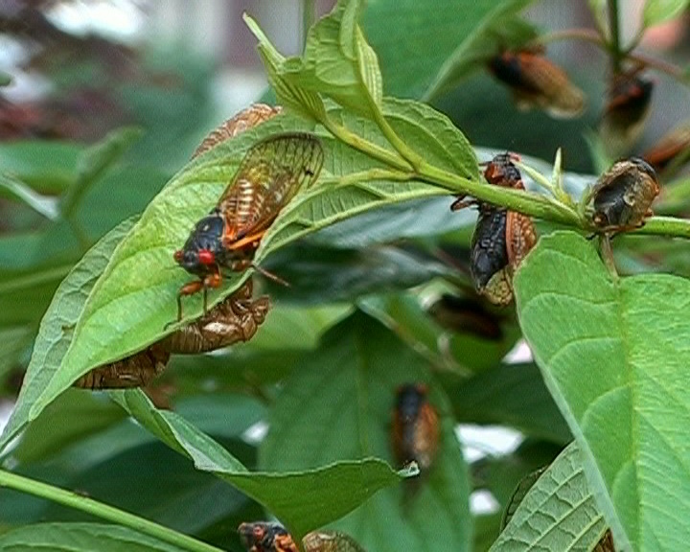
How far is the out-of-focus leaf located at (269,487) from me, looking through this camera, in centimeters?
42 centimeters
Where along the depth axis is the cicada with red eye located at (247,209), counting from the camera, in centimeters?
41 centimeters
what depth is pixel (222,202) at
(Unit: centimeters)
40 centimeters
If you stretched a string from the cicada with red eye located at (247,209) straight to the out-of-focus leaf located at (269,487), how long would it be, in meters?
0.06 meters
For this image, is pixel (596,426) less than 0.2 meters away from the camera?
nope
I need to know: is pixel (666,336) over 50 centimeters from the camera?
nope
